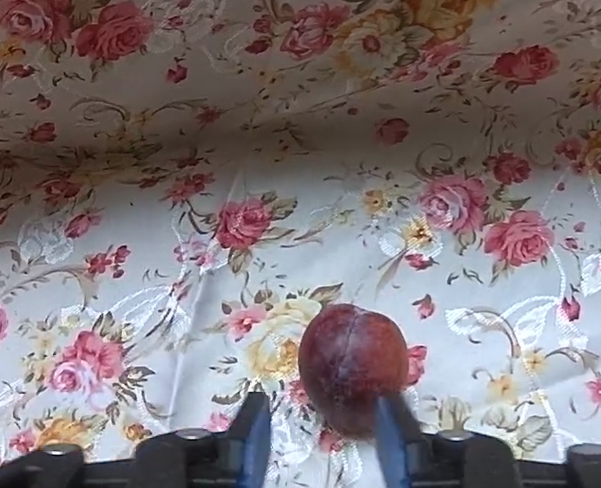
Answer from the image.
Range to the surface at [337, 44]? Roughly is fine.
=> The distance between the lens and the surface at [337, 44] is 22 cm.
Estimate the distance from the camera to the surface at [383, 273]. Roughly is fine.
=> From the lens, the surface at [383, 273] is about 23 cm away.
Range to the surface at [47, 378]? Roughly is fine.
=> The estimated depth of the surface at [47, 378] from the camera is 22 cm.
How far away from the viewer does the surface at [530, 372] sit? Roughly is fine.
=> The camera sees the surface at [530, 372] at a depth of 21 cm.
